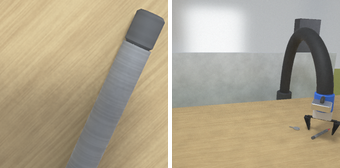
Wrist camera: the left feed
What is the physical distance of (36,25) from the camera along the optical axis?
4.66 inches

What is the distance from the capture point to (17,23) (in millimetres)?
119

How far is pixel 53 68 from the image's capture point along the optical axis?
12.1 centimetres

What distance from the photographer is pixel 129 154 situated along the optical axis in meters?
0.126

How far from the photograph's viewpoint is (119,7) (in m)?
0.115

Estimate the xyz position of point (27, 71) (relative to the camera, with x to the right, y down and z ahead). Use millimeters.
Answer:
(-21, -5, 122)

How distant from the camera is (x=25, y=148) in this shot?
0.127 meters

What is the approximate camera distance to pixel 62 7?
117 mm

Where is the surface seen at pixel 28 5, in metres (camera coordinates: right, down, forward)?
(-0.020, -0.028, 0.117)

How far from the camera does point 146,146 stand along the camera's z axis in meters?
0.125

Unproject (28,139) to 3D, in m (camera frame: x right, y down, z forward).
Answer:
(-0.021, 0.021, 0.127)

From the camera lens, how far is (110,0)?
11.5 centimetres
